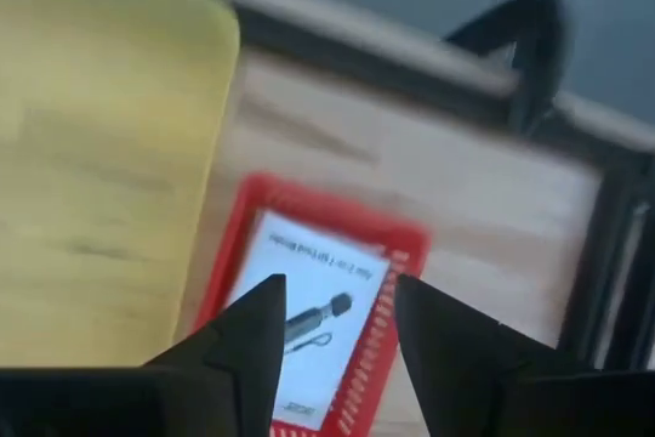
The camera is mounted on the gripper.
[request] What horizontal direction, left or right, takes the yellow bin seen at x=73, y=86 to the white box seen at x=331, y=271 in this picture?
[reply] right
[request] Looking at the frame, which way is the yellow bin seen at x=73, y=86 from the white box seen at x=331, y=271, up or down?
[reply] up
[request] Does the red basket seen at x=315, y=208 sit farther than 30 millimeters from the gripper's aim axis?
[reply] no
